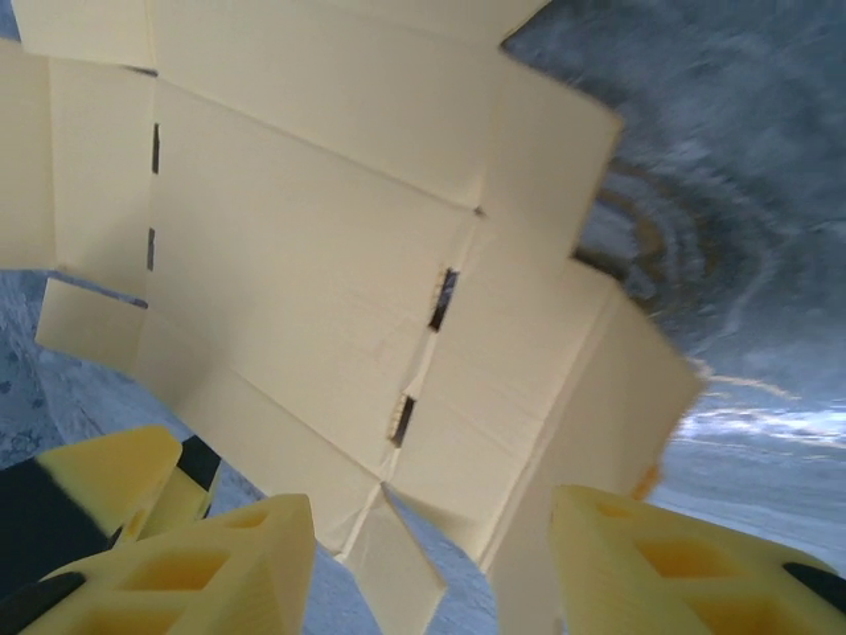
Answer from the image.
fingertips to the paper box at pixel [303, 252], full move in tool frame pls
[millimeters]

left 44, up 14 and forward 109

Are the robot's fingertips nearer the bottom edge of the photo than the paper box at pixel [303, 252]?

yes

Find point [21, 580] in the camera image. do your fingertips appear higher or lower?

higher

